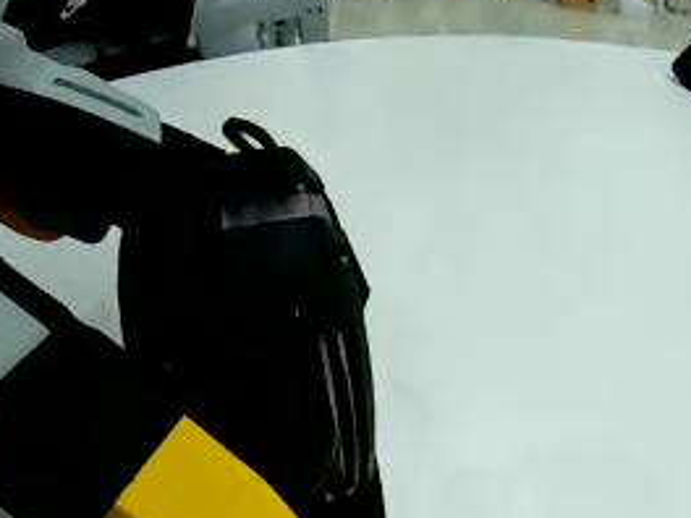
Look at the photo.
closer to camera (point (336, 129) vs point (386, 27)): point (336, 129)
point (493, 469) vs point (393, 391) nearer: point (493, 469)
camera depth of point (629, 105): 0.379 meters
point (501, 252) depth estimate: 0.230 meters
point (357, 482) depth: 0.105 meters
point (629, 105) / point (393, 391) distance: 0.332 meters
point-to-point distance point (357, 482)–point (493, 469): 0.064 meters
